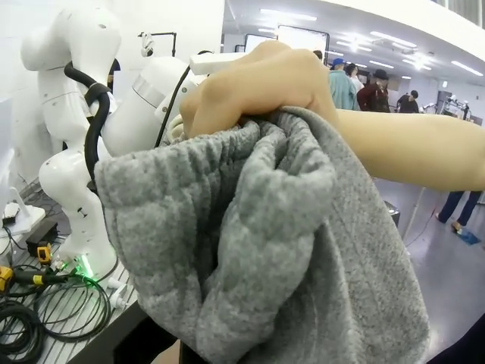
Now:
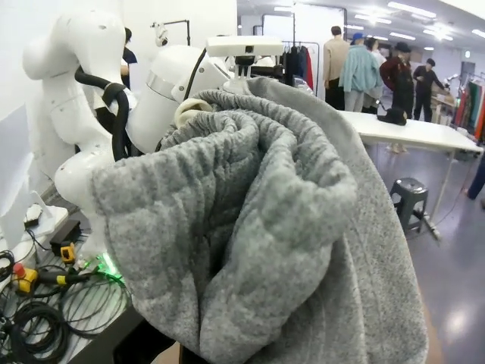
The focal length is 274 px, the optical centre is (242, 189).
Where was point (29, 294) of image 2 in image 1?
[3, 292]
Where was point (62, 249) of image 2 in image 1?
[39, 249]
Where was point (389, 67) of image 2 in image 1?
[367, 93]
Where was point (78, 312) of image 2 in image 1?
[53, 314]
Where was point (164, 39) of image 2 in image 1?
[150, 50]
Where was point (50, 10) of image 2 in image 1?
[42, 9]
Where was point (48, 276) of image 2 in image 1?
[24, 275]
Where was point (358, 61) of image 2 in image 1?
[337, 86]
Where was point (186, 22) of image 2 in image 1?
[173, 34]
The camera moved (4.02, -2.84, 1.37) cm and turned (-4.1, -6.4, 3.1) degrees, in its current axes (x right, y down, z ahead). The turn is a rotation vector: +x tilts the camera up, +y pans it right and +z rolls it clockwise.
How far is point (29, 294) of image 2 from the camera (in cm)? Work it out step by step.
In image 1: (3, 292)
Lens distortion: too large to triangulate
Estimated depth ≈ 63.6 cm
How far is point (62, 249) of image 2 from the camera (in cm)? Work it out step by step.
In image 1: (39, 249)
Lens distortion: too large to triangulate
Estimated depth ≈ 77.3 cm
